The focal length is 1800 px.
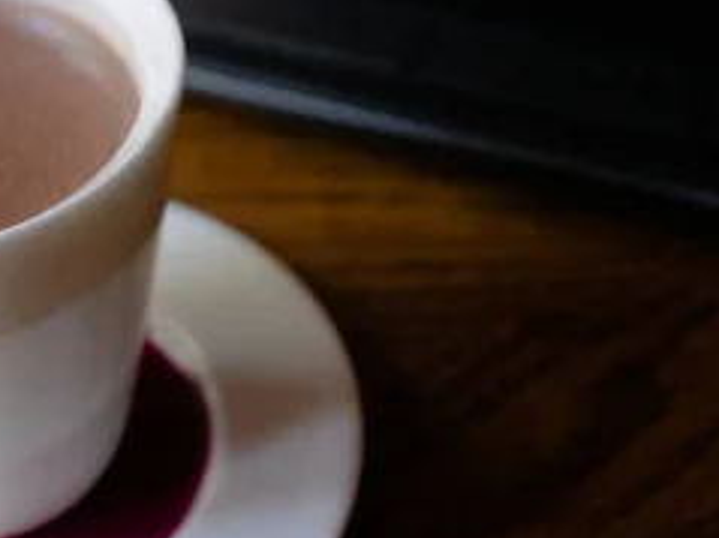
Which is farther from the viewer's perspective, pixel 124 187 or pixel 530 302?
pixel 530 302

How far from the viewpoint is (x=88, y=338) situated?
1.11ft

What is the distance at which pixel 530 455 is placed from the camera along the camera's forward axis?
0.39 m

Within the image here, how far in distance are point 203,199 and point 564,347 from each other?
98mm

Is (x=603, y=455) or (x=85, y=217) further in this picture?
(x=603, y=455)

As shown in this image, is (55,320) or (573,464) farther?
(573,464)

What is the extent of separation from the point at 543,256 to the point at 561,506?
0.25 ft

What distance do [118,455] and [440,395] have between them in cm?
7

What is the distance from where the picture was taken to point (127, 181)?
12.3 inches

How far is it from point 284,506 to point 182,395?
0.15 feet

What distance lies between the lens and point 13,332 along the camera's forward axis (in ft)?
1.05

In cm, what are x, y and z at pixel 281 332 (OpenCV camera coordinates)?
(-2, 1, 40)

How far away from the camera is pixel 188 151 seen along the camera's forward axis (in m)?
0.46

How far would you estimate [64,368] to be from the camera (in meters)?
0.34

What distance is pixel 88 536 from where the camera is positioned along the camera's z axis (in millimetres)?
369

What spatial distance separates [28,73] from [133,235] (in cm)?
5

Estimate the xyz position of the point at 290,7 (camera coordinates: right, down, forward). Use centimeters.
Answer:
(-2, -7, 46)

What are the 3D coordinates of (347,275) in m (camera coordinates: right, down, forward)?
(0.00, 0.00, 0.44)

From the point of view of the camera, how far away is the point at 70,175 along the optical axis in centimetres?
34

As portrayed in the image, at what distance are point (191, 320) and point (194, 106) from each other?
83 millimetres

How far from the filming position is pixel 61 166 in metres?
0.34
